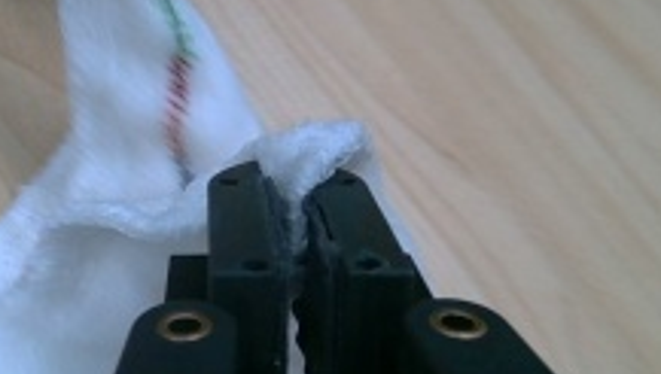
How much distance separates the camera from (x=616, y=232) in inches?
8.70

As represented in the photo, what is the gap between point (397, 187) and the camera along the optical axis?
20.3 cm

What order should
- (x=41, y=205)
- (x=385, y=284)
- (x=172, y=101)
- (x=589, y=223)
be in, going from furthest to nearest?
1. (x=589, y=223)
2. (x=41, y=205)
3. (x=172, y=101)
4. (x=385, y=284)

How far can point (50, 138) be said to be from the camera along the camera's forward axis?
17.3 centimetres

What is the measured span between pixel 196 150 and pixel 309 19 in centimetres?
10.7

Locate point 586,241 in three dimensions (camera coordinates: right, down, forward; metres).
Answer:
(0.076, 0.016, 0.215)

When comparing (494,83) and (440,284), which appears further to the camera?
(494,83)

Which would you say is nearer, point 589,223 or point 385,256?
point 385,256

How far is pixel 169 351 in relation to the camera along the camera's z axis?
65mm

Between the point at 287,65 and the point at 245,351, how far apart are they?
14.9 centimetres

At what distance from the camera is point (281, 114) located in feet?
0.666

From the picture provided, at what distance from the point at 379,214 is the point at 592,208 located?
151 millimetres

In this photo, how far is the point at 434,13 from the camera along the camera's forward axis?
24.9 centimetres

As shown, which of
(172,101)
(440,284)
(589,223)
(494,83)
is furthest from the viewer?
(494,83)

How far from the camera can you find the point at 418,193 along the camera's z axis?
0.204 meters

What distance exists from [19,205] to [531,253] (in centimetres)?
14.6

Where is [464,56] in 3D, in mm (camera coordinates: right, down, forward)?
(46, -46, 242)

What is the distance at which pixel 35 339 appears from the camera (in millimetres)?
138

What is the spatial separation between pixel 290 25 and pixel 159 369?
0.581 ft

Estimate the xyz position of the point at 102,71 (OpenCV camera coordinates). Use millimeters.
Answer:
(-47, -24, 132)

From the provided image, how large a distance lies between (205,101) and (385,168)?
0.278ft

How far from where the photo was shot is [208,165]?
0.451 feet

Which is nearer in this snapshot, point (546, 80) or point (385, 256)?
point (385, 256)
